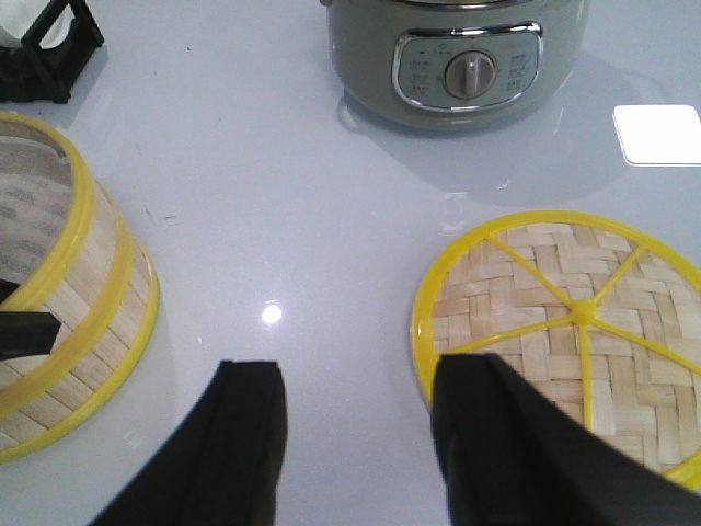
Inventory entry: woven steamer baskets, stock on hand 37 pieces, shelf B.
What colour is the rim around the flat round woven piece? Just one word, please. Yellow
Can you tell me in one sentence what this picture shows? A black two-fingered gripper reaches over a pale, shiny table with a cooking pot that has a control knob, a woven basket and a flat round woven piece that looks like its lid.
what depth is the spot at (539, 403) at 85mm
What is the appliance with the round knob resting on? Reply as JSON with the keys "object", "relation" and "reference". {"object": "appliance with a round knob", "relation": "on", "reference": "table"}
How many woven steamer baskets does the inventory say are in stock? The inventory lists 37 pieces in stock.
